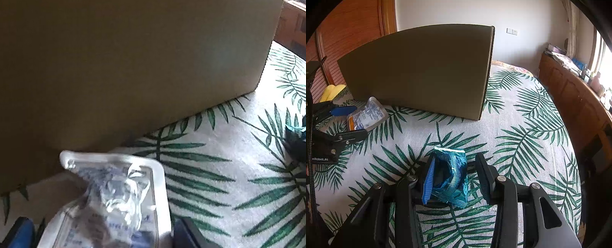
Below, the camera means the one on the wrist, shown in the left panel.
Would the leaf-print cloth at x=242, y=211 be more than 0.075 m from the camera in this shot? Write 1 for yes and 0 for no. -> 1
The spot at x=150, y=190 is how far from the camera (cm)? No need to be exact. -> 13
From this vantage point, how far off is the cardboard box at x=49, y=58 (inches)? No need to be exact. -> 4
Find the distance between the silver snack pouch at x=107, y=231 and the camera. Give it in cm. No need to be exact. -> 10
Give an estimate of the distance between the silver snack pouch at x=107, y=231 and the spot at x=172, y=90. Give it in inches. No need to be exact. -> 4
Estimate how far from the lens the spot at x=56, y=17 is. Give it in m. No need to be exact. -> 0.08
